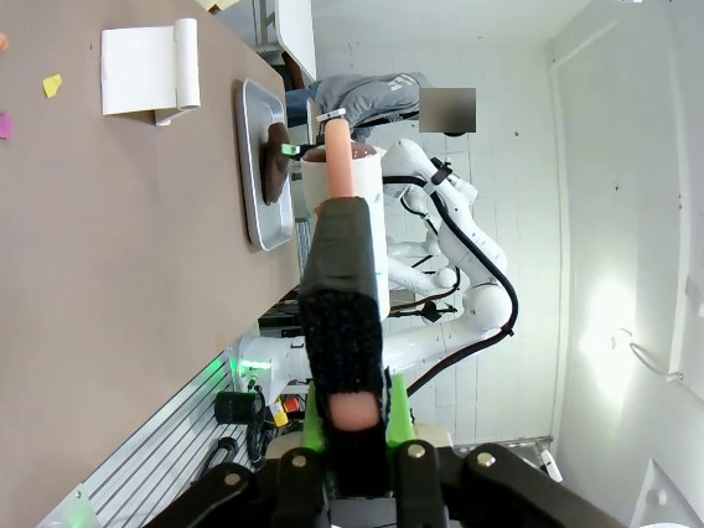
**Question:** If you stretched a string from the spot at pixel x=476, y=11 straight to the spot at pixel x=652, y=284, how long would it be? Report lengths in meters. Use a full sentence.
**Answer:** Going straight from the spot at pixel x=476, y=11 to the spot at pixel x=652, y=284 covers 2.361 m.

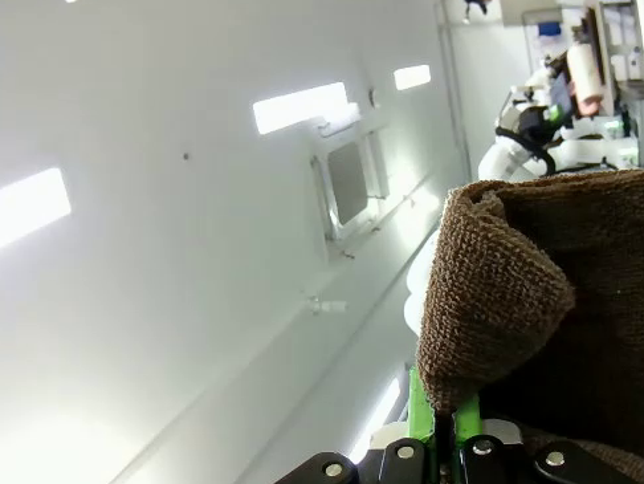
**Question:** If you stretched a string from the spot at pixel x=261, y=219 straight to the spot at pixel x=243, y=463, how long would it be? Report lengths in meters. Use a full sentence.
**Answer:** Going straight from the spot at pixel x=261, y=219 to the spot at pixel x=243, y=463 covers 1.287 m.

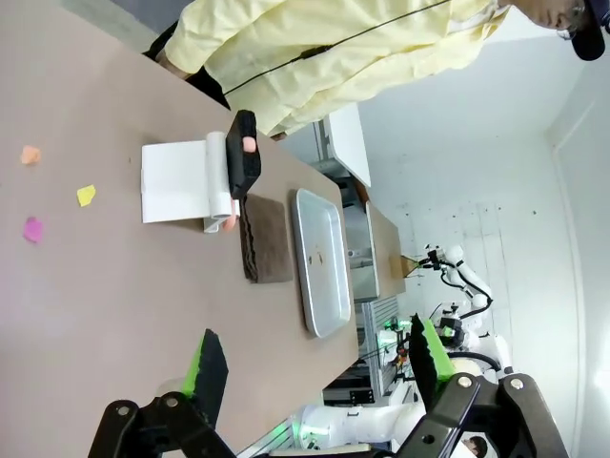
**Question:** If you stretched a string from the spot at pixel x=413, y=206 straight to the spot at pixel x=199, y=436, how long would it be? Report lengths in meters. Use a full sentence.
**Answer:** Going straight from the spot at pixel x=413, y=206 to the spot at pixel x=199, y=436 covers 4.270 m.

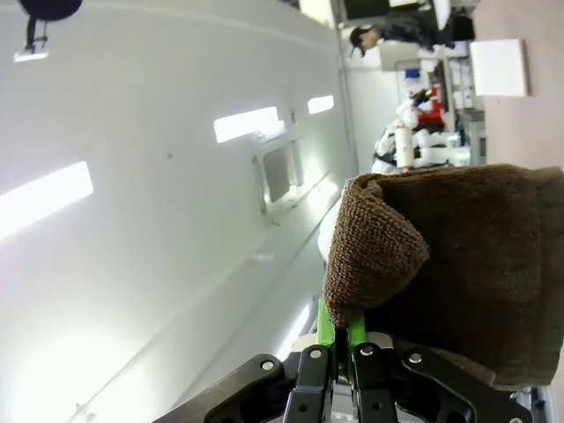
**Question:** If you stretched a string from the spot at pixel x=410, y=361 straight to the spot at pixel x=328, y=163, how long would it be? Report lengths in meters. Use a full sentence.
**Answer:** Going straight from the spot at pixel x=410, y=361 to the spot at pixel x=328, y=163 covers 4.903 m.

